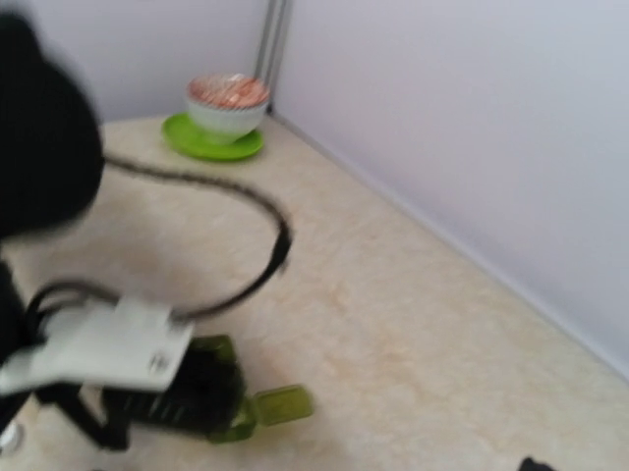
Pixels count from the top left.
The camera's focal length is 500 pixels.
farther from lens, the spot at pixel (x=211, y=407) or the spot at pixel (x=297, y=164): spot at pixel (x=297, y=164)
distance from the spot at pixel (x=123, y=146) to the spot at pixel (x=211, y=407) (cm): 57.1
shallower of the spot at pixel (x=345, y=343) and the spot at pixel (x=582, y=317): spot at pixel (x=345, y=343)
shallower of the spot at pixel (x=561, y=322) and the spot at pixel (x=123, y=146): spot at pixel (x=561, y=322)
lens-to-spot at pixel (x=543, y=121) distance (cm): 55.0
